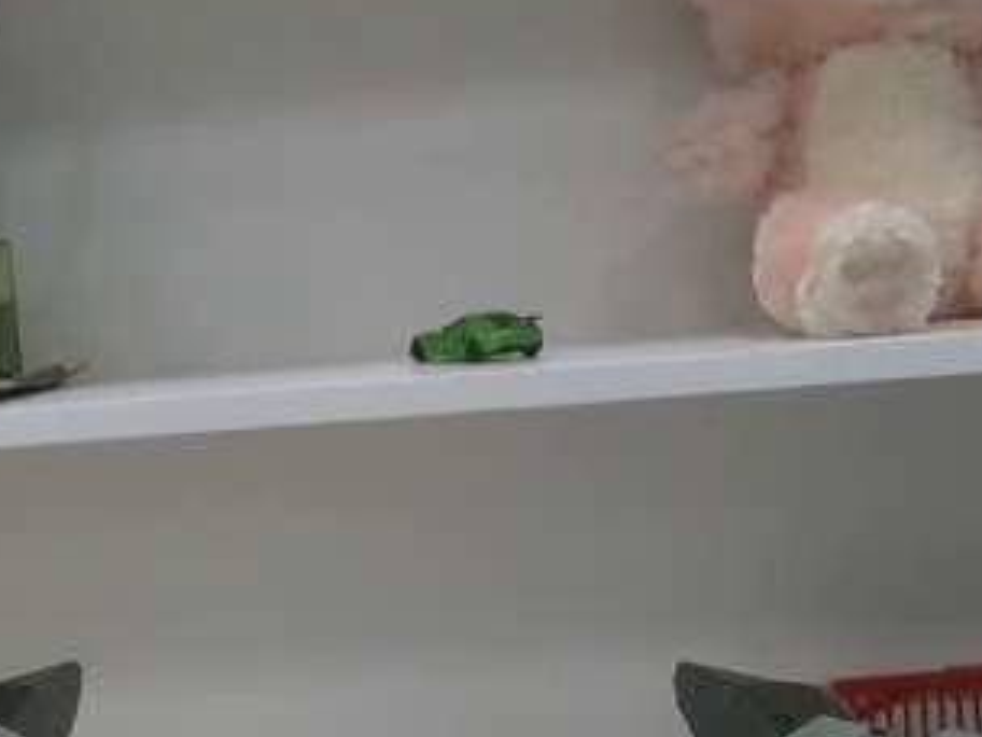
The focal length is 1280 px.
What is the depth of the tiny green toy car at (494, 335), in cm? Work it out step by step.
Physical size ≈ 7.1 cm
Edge pixels: (410, 346), (542, 330)
Size in pixels = √((542 - 410)² + (346 - 330)²) = 133 px
Depth = focal length × physical size / size in pixels = 1280 × 7.1 / 133 = 68.3 cm
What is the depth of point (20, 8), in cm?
82.7
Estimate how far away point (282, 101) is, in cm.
81.6
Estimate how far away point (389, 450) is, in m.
0.830
